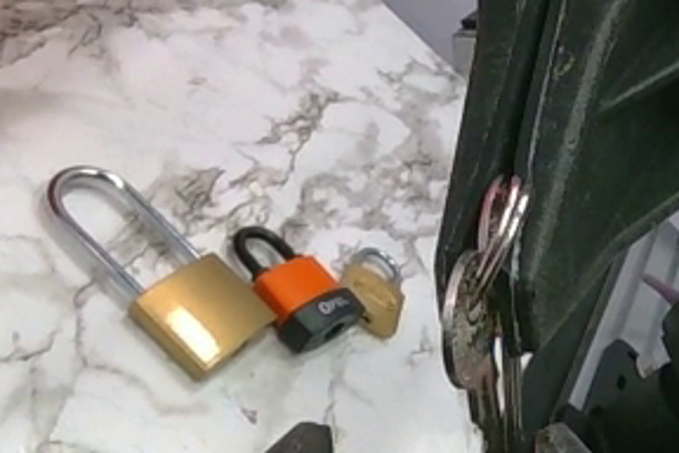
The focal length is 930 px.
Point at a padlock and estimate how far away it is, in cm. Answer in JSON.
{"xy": [199, 310], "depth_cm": 41.5}
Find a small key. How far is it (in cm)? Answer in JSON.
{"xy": [373, 274], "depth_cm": 51.2}
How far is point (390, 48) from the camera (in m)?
0.698
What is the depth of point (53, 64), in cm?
46.4
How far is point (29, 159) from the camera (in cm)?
42.2
